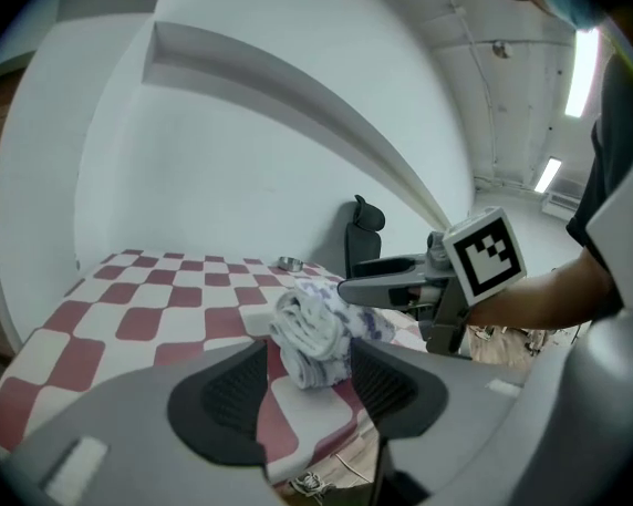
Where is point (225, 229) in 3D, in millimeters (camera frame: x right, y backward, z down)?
(-349, -587, -91)

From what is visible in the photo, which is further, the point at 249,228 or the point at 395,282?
the point at 249,228

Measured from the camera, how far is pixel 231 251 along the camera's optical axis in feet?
2.043

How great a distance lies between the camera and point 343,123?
714 mm

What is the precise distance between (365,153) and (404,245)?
96.8 cm

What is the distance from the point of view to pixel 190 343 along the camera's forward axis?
0.180 m

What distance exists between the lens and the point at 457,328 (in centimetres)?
13.2

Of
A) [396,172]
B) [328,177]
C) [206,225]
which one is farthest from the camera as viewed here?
[396,172]

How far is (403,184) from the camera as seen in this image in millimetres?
1230

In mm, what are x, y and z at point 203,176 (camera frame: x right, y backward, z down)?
(-395, -489, -273)

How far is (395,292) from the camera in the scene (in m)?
0.159

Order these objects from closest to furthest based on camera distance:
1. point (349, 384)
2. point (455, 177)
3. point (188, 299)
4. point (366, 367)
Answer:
point (366, 367) < point (349, 384) < point (188, 299) < point (455, 177)

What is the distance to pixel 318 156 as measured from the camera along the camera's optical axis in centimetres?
73.6

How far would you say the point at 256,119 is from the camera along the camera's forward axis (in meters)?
0.528

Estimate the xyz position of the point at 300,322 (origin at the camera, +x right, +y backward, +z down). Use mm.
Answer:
(-19, -193, 85)

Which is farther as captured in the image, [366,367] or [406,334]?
[406,334]

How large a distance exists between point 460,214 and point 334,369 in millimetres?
3443

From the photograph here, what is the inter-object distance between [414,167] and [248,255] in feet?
3.858

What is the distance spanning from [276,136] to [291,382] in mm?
778

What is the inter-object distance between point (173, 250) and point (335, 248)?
0.791m

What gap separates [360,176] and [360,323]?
0.944 meters

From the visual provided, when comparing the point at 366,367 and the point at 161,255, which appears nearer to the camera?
the point at 366,367

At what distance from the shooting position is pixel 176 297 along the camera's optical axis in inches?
10.32
